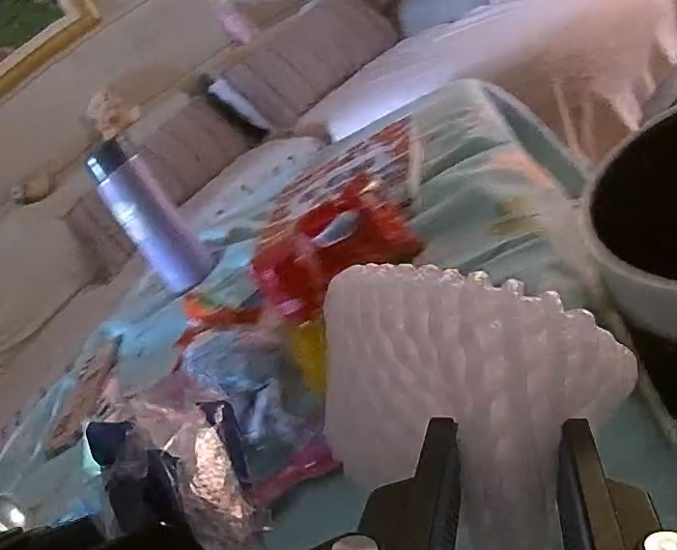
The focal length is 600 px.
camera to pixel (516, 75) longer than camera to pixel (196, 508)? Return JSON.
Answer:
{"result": true}
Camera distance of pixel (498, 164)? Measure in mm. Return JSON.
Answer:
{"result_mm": 426}
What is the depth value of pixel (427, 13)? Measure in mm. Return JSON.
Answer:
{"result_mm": 2132}
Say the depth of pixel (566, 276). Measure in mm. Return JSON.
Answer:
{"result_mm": 282}
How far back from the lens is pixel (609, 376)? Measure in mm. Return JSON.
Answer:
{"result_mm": 109}
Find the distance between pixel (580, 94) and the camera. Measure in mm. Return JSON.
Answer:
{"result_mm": 1028}
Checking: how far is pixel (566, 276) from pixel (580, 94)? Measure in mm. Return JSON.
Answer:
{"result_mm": 888}
